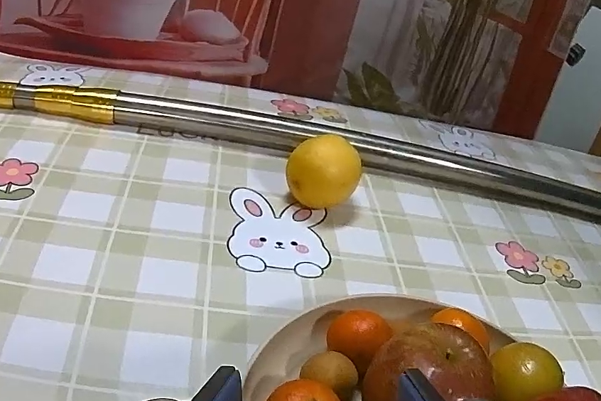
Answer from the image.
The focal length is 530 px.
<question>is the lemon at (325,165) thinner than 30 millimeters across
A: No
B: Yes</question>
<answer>A</answer>
